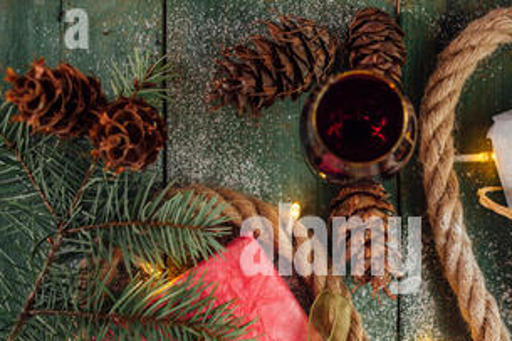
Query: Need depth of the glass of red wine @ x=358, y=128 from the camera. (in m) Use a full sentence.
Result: The glass of red wine @ x=358, y=128 is at a depth of 0.460 m.
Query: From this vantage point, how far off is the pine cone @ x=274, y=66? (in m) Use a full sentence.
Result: The estimated depth of the pine cone @ x=274, y=66 from the camera is 0.488 m.
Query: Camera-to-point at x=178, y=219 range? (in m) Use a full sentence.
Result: Looking through the camera, the point at x=178, y=219 is about 0.451 m away.
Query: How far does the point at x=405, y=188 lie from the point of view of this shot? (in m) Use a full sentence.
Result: Looking through the camera, the point at x=405, y=188 is about 0.530 m away.
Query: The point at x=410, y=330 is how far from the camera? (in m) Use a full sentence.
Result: Measured from the camera, the point at x=410, y=330 is 0.531 m away.
